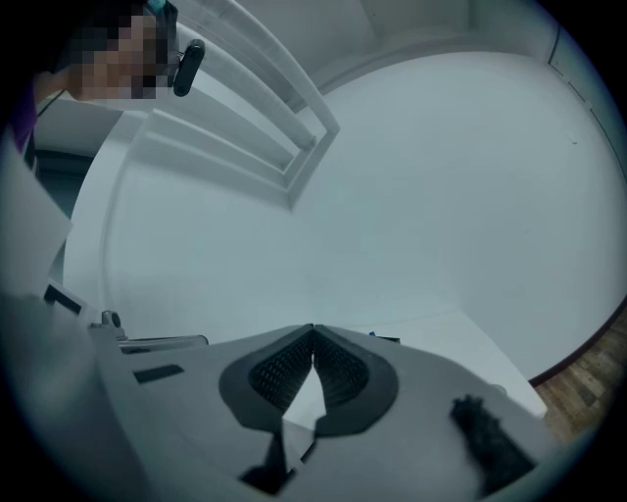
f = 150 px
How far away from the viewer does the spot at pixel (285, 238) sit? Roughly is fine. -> Close to 93 cm.
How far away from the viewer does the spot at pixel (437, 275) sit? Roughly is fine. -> Close to 58 cm.
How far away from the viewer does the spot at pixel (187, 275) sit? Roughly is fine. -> Close to 41 cm.
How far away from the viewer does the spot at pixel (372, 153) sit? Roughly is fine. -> Close to 77 cm.
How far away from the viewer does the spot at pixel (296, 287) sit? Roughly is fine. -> Close to 87 cm.
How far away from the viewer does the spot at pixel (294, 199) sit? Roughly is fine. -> Close to 107 cm.
